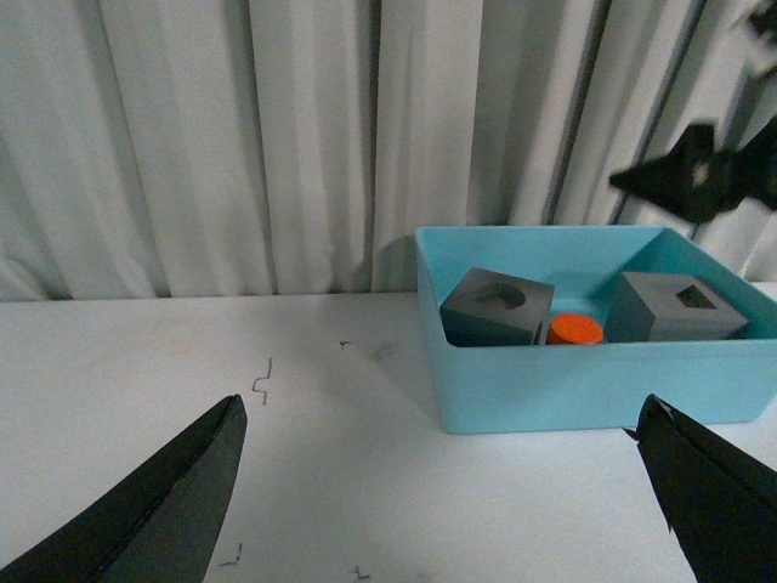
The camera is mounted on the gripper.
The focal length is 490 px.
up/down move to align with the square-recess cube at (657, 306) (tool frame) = Down 6.6 in
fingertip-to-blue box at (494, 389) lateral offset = Right 3.1 in
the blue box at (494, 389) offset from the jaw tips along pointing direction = 9.0 in
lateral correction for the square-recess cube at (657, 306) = Right
